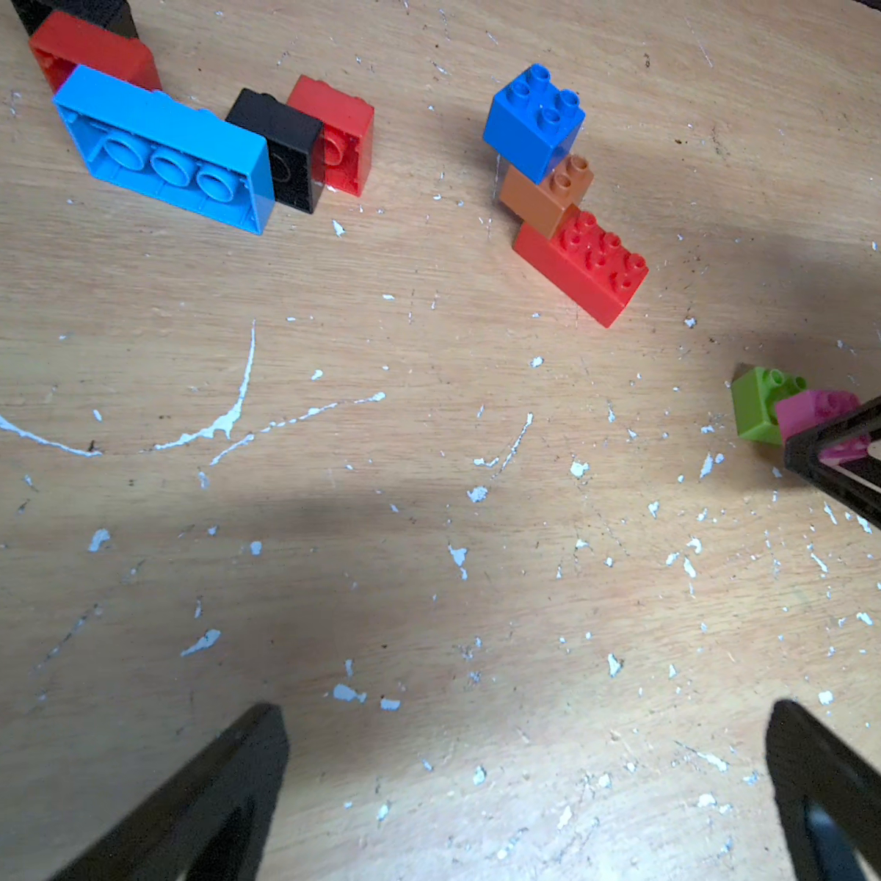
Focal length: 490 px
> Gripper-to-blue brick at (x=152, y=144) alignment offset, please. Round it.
14 centimetres left / 10 centimetres up.
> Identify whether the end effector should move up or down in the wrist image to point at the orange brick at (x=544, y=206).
Up.
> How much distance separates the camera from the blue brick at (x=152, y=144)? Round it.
19 centimetres.
